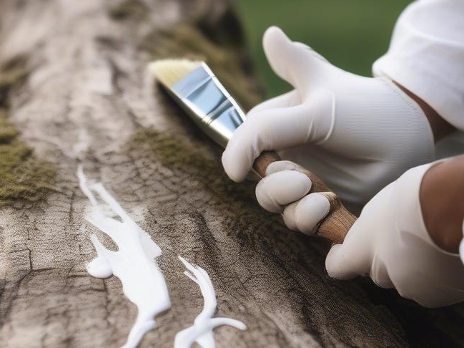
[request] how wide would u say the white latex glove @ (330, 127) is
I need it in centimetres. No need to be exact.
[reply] 10 cm
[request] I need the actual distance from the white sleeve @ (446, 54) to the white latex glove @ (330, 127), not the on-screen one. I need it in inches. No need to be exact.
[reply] 5 in
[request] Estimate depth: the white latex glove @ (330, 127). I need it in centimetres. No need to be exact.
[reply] 85 cm
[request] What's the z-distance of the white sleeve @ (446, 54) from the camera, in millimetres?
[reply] 883 mm
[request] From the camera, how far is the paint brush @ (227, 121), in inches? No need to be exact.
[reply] 35 in
